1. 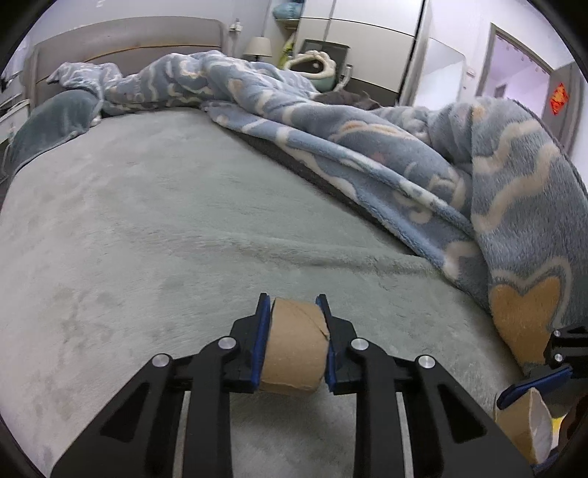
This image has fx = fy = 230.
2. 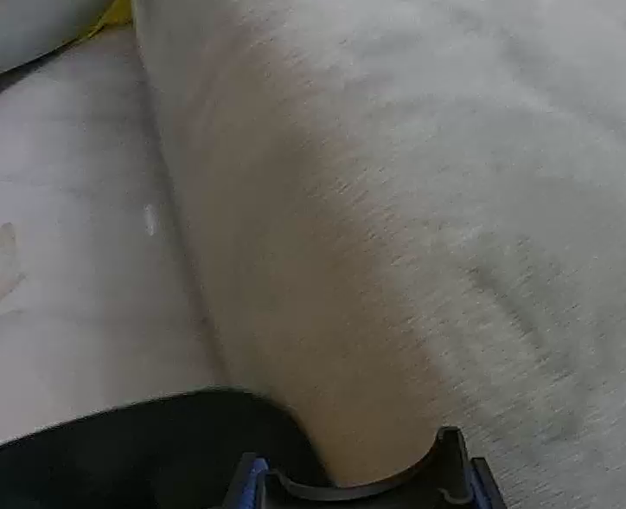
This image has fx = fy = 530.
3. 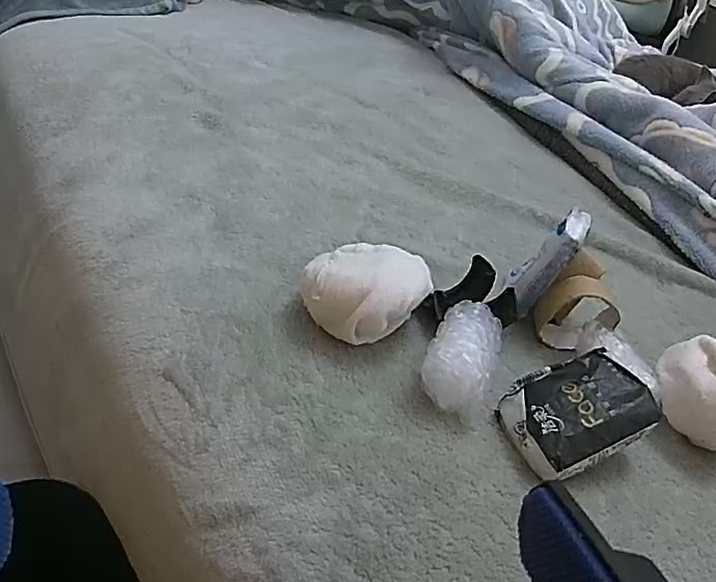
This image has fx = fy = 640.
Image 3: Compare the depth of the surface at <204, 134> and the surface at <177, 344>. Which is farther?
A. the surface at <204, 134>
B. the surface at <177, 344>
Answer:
A
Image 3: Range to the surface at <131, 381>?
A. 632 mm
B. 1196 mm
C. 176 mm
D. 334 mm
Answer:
D
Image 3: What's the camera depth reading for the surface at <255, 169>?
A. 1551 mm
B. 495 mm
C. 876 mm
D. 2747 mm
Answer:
B
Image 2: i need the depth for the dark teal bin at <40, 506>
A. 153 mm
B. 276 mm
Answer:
B
